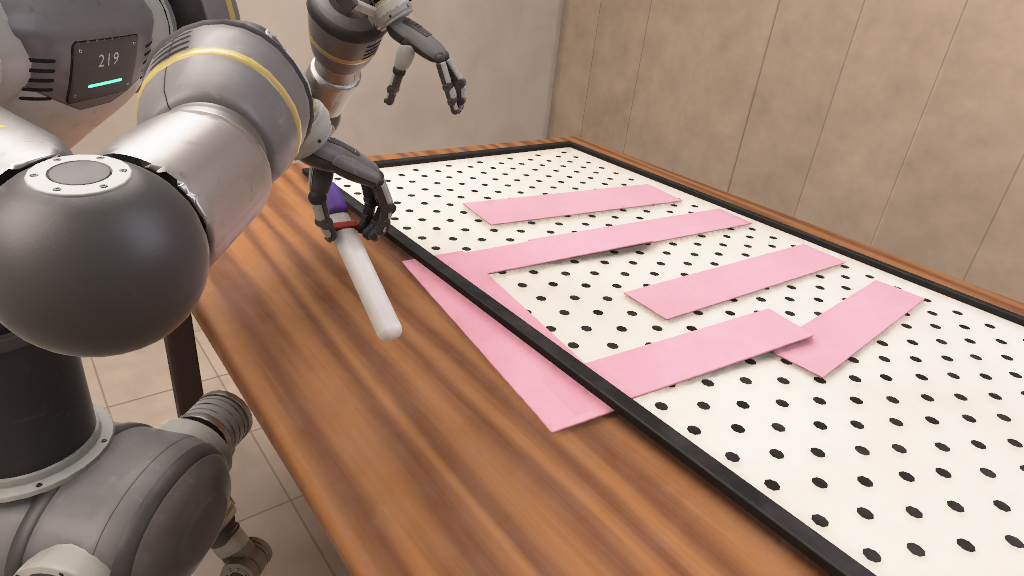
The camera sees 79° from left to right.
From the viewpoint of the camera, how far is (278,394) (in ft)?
2.491

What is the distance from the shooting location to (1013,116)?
2142mm

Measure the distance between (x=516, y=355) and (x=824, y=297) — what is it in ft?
2.083

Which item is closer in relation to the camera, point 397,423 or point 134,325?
point 134,325

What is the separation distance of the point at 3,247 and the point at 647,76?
335.9 cm

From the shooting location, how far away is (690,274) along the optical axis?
116.7 centimetres

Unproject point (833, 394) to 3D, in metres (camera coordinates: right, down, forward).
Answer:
(0.447, 0.148, 0.871)

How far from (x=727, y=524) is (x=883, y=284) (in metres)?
0.798

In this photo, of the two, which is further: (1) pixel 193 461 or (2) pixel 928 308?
(2) pixel 928 308

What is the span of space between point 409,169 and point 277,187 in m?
0.332

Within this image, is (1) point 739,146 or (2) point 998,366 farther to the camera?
(1) point 739,146

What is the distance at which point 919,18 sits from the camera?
7.528ft

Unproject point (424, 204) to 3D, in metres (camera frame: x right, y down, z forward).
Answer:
(-0.190, -0.182, 1.365)

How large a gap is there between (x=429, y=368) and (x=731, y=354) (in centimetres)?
43.9

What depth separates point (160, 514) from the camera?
814 millimetres

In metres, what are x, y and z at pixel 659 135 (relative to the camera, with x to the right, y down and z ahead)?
(0.780, -0.806, 3.315)

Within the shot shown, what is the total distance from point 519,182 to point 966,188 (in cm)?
179.5

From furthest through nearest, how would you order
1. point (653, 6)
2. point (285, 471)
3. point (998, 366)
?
point (653, 6) > point (285, 471) > point (998, 366)

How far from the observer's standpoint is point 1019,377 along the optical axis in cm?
96.3

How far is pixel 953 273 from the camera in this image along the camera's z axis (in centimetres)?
238.2

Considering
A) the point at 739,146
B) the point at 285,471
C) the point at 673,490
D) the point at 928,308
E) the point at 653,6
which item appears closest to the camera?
the point at 673,490

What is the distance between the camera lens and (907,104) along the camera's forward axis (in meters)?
2.383

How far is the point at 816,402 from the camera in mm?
848
